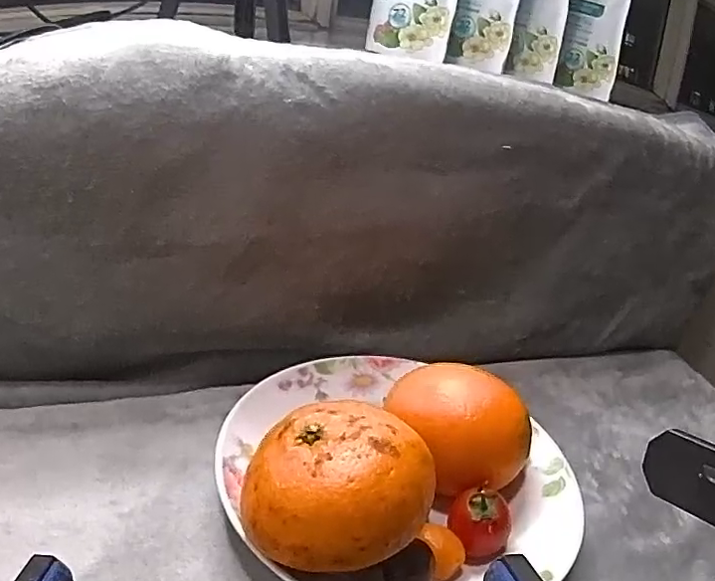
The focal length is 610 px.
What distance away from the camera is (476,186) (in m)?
0.36

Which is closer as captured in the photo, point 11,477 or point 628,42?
point 11,477

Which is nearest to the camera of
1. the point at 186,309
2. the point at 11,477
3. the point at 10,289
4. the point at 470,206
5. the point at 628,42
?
the point at 11,477

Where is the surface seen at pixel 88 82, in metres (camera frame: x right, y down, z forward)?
(-0.122, -0.104, 0.259)

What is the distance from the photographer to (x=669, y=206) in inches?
16.96

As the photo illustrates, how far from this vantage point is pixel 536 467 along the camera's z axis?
0.30 metres

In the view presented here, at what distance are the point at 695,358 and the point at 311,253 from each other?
0.45 meters

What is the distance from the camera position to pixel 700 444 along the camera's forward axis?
14.0 cm

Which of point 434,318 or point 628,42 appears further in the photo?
point 628,42

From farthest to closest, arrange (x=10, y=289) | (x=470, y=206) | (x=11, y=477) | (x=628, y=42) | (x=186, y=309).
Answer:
(x=628, y=42)
(x=470, y=206)
(x=186, y=309)
(x=10, y=289)
(x=11, y=477)

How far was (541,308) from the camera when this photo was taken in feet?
1.41

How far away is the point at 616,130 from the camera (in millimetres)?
388

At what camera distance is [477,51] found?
53.1 centimetres

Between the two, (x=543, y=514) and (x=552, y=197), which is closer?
(x=543, y=514)

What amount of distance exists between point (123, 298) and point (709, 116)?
1666mm

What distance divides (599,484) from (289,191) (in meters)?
0.24

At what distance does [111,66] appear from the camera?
0.868 ft

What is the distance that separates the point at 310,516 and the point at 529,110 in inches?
10.91

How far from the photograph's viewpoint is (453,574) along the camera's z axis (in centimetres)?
25.4

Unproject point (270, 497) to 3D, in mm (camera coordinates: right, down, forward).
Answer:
(-29, 71, 200)

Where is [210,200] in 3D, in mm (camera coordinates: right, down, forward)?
(-72, -46, 298)

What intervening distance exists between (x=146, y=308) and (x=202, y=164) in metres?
0.09

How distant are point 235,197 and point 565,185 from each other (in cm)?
21.9
